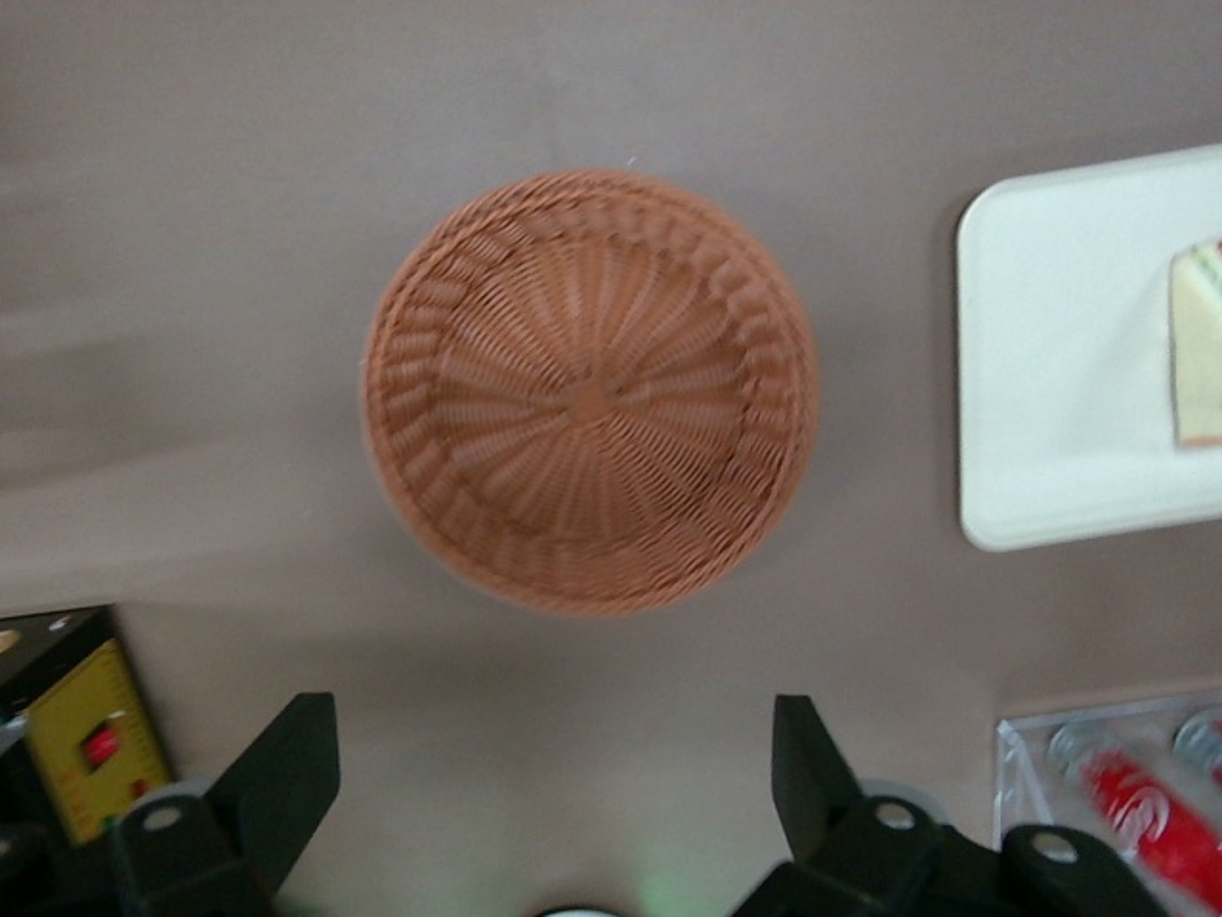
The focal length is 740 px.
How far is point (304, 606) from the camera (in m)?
0.577
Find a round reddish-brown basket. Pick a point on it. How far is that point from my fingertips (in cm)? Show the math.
Where the fingertips would meet: pixel (561, 705), depth ≈ 16.3 cm
Round reddish-brown basket: pixel (592, 371), depth ≈ 50.9 cm
Forward = object depth − fingertip depth = 50.9 − 16.3 = 34.6 cm
Right of the fingertips ≈ -0.4 cm
Down from the fingertips ≈ -11.9 cm
Straight-line distance = √(forward² + right² + down²) = √(34.6² + (-0.4)² + (-11.9)²) = 36.6 cm
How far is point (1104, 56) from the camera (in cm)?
47.0
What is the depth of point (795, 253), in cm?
50.2
